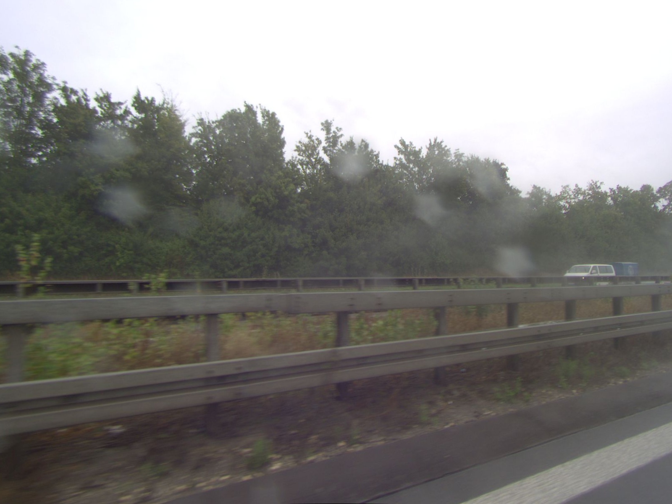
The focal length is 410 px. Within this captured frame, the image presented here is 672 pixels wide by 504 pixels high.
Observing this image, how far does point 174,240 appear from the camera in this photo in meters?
27.5

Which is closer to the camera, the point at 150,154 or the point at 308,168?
the point at 150,154

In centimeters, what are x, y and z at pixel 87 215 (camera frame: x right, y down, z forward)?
(-1534, -219, 2574)

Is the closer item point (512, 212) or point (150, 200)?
point (150, 200)

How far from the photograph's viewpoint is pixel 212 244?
89.5 ft

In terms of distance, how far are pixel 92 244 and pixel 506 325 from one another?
25.8 m

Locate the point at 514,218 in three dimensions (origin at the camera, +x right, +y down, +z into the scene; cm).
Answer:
(1937, -347, 4453)

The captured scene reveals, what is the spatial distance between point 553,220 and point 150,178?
138 feet

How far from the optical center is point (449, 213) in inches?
1578

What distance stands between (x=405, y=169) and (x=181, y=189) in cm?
2342

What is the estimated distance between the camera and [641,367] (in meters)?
5.84

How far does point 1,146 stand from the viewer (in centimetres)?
2480

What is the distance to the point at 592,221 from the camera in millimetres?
51397

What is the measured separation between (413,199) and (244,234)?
1621cm

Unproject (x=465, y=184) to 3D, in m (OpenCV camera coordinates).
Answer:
(14.32, -7.14, 45.50)

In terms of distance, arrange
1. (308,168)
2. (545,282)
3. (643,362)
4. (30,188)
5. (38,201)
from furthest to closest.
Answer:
(308,168) > (30,188) > (38,201) > (643,362) > (545,282)

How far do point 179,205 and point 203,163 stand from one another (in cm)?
357

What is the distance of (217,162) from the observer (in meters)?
30.8

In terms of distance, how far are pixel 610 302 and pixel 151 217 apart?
26513 mm

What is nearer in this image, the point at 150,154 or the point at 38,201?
the point at 38,201

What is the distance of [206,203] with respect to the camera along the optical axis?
28886 mm

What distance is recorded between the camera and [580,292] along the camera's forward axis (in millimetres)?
5977

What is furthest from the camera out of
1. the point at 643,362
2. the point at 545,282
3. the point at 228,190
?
the point at 228,190
